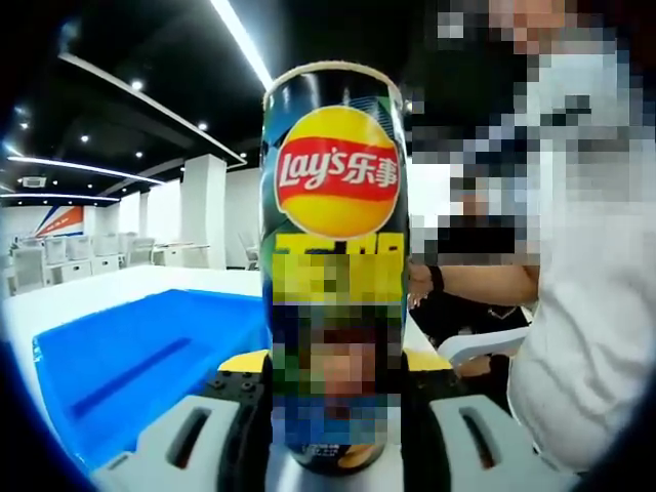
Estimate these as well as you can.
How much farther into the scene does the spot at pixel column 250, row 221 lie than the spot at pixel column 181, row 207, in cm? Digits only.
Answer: 116
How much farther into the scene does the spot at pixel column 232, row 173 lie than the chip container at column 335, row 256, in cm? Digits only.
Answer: 461
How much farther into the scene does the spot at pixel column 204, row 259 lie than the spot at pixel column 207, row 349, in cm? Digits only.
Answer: 314
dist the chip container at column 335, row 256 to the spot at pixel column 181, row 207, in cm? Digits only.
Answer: 463
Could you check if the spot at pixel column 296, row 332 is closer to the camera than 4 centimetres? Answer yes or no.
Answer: no
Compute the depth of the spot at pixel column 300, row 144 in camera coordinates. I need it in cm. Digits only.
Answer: 7
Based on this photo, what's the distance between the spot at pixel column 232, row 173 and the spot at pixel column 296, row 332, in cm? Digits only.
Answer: 559
